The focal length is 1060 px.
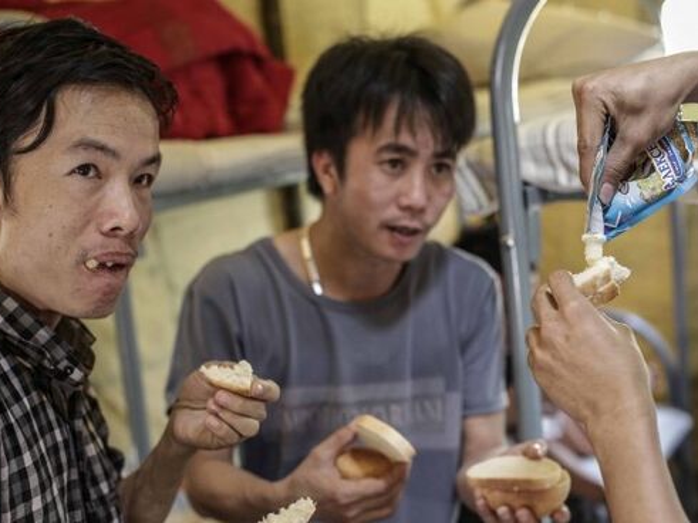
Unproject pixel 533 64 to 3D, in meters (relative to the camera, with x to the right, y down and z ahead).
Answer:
(0.44, -0.47, 2.50)

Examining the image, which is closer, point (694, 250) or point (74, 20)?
point (74, 20)

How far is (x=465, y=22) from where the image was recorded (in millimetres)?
2481

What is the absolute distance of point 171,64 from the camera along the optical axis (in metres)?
1.86

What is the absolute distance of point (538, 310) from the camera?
3.13 ft

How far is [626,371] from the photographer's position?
90 cm

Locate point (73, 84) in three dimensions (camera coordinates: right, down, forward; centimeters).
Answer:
(-26, -17, 102)

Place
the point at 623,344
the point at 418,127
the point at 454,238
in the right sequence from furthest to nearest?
the point at 454,238 > the point at 418,127 > the point at 623,344

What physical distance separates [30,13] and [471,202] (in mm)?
769

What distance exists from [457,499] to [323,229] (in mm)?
469

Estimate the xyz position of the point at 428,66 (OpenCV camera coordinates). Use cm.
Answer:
(12, -29, 157)

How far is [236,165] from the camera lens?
191 centimetres

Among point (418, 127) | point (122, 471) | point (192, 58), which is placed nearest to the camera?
point (122, 471)

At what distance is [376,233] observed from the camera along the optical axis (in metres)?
1.54

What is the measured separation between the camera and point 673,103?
1.15 metres

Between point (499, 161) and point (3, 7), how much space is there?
917mm

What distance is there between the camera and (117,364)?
7.28ft

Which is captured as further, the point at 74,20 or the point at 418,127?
the point at 418,127

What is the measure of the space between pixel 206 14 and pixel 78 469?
1.10m

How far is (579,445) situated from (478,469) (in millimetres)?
1062

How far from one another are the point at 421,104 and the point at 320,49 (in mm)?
1293

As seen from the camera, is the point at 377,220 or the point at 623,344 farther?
the point at 377,220

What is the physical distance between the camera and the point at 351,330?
157cm
